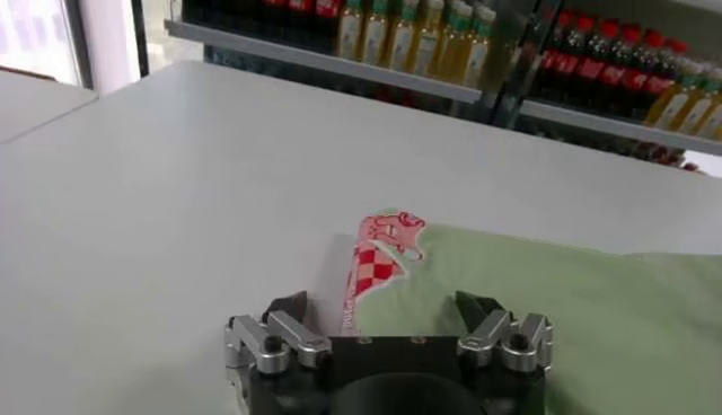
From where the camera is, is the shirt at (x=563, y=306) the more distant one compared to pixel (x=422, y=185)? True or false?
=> false
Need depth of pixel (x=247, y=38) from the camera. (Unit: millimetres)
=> ~995 millimetres
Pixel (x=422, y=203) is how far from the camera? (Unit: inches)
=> ~14.3 inches
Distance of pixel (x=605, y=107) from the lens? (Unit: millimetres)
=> ~1114 millimetres
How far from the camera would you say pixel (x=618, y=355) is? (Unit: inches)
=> ~9.5 inches
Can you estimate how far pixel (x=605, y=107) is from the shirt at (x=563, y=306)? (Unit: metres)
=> ~1.096 metres
